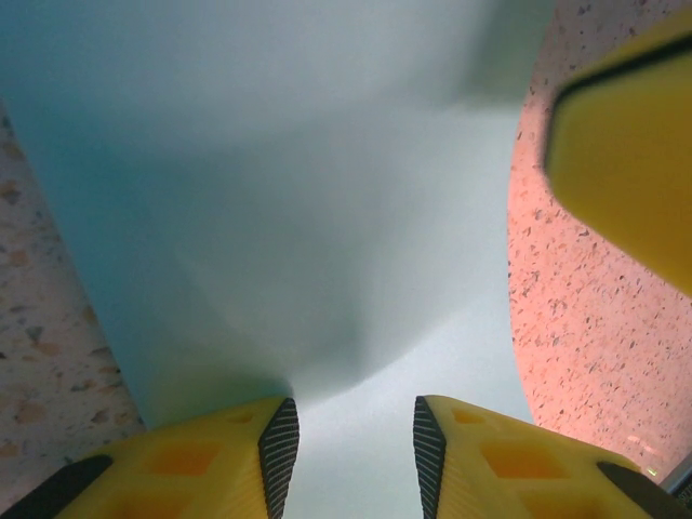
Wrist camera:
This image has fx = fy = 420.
What is the distance between the camera and the spot at column 320, row 490? Measure in mm. 107mm
What is the distance between the camera and the spot at column 436, row 228? Measure in mm. 97mm
What is the distance between the camera and the spot at column 194, row 401? Measure in mm. 80mm
What is the distance between the camera and the spot at column 418, row 386? Measure in mm. 113mm
What is the distance between the camera and the spot at column 105, row 249? Measure in mm. 63mm
What is the distance between the camera and the spot at column 589, row 393? Measure in mm. 172mm
What's the length of the vector from the spot at column 436, row 228 to the spot at column 320, row 490? Measure in mm. 72mm
The spot at column 249, row 164: less than 32mm from camera? No
